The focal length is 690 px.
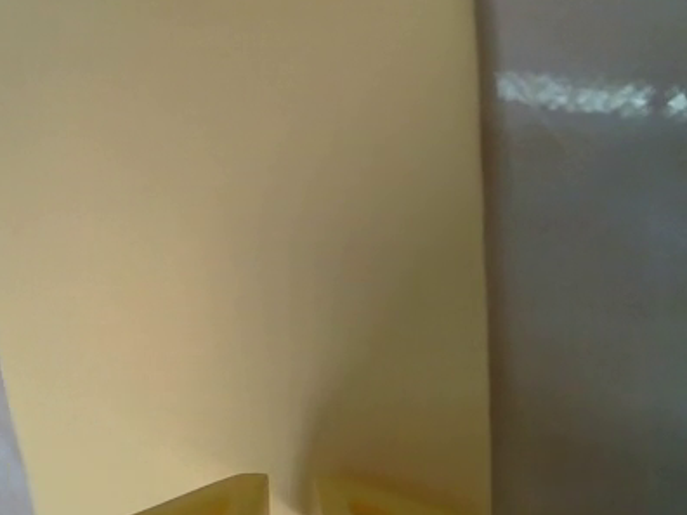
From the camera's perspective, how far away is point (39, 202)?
4.81 inches

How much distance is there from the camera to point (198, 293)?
0.344 ft

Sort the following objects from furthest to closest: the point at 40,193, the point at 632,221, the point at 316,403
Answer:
the point at 40,193 > the point at 316,403 > the point at 632,221

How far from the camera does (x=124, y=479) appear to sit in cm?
12.6

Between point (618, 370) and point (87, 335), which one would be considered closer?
point (618, 370)

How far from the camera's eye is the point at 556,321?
77 mm

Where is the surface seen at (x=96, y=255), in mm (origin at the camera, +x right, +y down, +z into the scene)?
(-43, 0, 117)

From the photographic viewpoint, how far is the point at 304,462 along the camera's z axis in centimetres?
10.0

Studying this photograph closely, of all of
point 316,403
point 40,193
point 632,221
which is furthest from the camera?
point 40,193

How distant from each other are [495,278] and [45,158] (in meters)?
0.083

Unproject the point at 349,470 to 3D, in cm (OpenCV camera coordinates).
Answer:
(0.1, 3.0, 9.6)

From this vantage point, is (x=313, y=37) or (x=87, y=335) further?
(x=87, y=335)

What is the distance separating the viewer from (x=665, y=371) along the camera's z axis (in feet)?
0.238

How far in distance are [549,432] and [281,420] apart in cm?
3.9

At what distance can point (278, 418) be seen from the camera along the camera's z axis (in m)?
0.101

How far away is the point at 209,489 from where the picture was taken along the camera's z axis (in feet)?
0.271

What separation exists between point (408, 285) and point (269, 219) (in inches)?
0.87

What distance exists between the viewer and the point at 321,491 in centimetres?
8.3

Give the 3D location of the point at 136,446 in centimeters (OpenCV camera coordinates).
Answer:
(-3.8, 3.4, 12.2)

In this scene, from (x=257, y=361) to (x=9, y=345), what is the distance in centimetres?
6.8

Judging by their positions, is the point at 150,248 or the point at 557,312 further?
the point at 150,248

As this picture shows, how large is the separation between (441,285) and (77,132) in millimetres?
69
